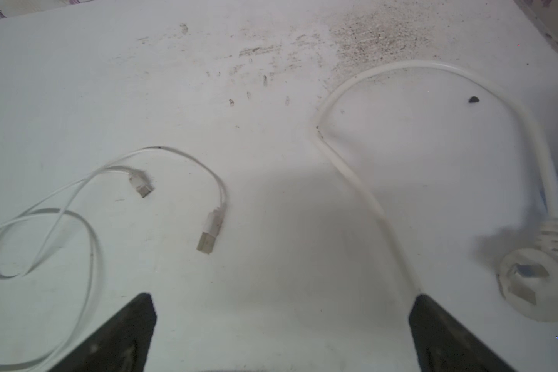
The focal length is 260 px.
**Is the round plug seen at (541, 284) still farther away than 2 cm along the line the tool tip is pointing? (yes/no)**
Yes

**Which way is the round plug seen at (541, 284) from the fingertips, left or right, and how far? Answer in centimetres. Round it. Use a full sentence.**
Measured left/right from the fingertips, the round plug seen at (541, 284) sits 14 cm right.

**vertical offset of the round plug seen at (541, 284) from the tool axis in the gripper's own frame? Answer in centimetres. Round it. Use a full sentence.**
The TCP, moving up or down in the gripper's frame to center on the round plug seen at (541, 284), needs to go 3 cm down.

